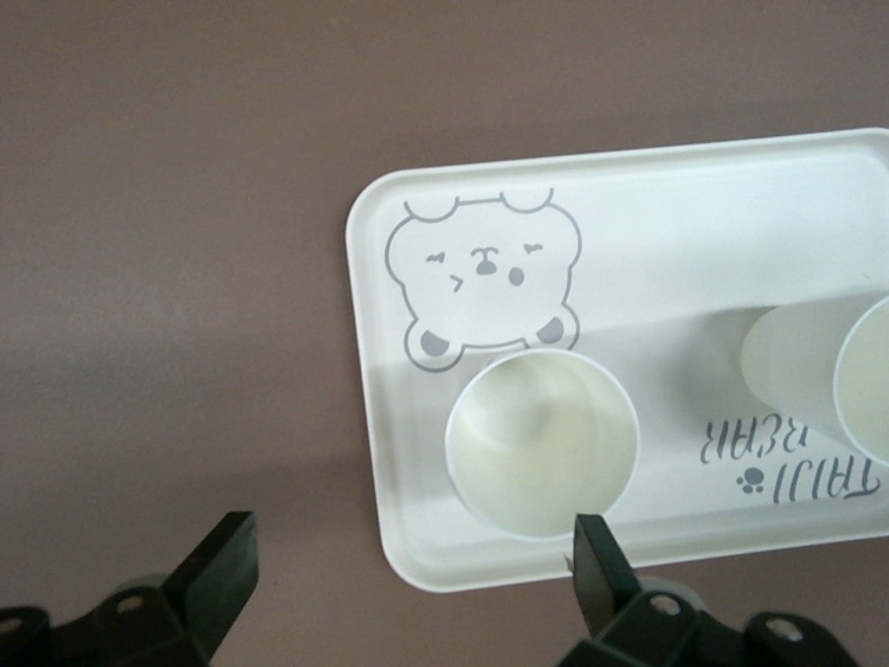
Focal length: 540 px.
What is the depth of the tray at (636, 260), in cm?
28.8
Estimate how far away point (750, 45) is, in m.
0.282
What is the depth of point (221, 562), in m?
0.128
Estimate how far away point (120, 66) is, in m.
0.270
